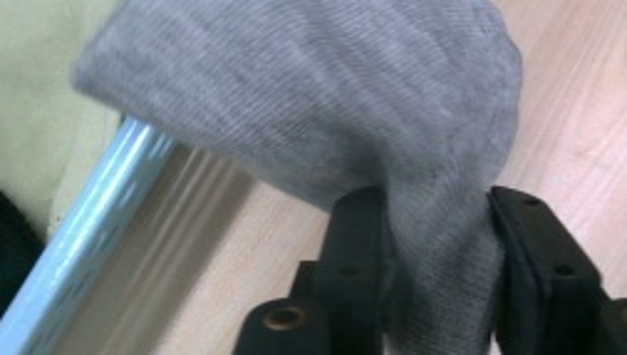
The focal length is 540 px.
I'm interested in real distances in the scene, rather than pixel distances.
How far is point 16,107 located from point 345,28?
11.8 cm

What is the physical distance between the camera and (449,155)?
0.310ft

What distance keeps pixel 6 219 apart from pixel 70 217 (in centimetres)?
7.8

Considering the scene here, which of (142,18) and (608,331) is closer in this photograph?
(608,331)

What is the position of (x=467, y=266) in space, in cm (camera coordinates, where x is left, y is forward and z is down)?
(-2.7, 9.0, 1.5)

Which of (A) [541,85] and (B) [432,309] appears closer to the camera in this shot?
(B) [432,309]

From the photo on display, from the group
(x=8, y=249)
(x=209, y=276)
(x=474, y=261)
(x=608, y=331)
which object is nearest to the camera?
(x=608, y=331)

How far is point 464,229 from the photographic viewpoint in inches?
3.63

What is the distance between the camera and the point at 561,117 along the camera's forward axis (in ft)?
0.631

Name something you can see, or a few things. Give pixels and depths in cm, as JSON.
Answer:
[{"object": "yellow-green cloth", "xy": [18, 13], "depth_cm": 16.3}, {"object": "grey sock", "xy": [338, 75], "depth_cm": 9.3}]

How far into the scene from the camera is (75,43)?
0.523ft

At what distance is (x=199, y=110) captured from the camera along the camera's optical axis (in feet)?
0.299

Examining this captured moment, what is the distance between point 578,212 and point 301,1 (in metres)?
0.151

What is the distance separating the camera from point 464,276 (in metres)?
0.090

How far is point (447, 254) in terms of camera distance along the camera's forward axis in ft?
0.301

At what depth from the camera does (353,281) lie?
0.074 metres

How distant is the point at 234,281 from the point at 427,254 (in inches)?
4.09

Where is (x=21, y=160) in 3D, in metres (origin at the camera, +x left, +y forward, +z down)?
(0.085, 0.169, -0.005)
